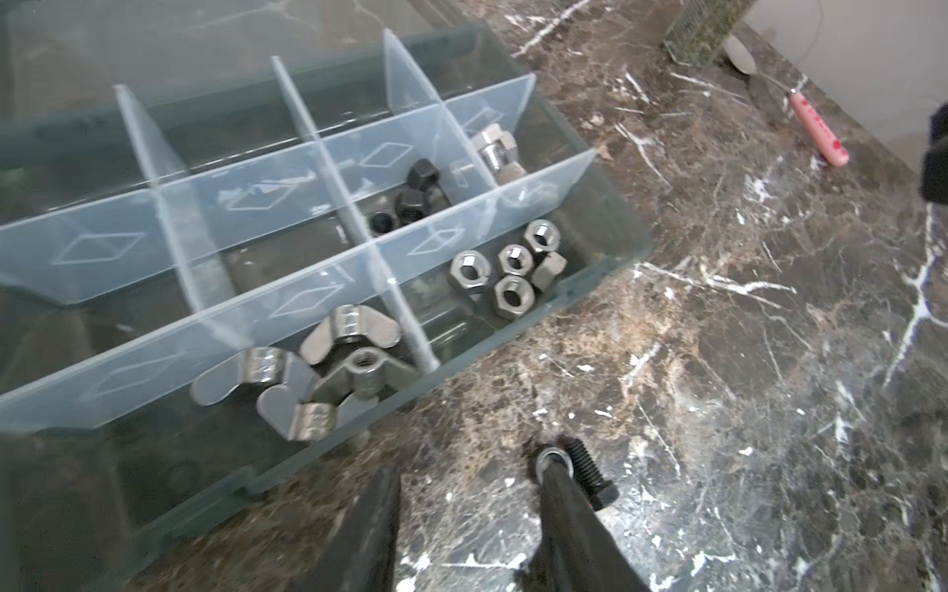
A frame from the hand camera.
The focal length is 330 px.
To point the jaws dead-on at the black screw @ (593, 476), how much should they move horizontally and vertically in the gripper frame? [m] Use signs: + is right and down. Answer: (+0.067, +0.074)
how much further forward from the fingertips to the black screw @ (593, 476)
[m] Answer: 0.056
